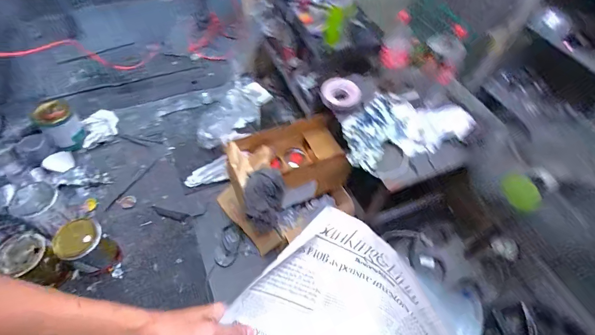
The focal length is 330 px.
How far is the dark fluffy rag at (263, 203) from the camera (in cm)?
124.6
